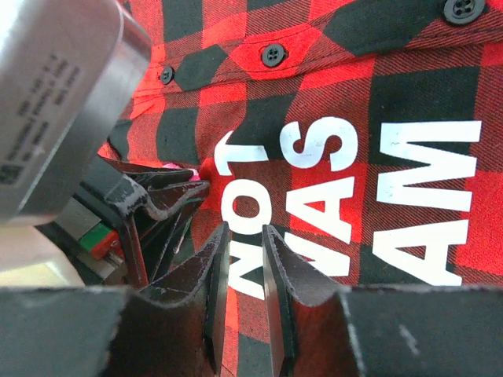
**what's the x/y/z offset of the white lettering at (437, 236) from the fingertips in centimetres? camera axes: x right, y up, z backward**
(7.9, 0.2, 2.4)

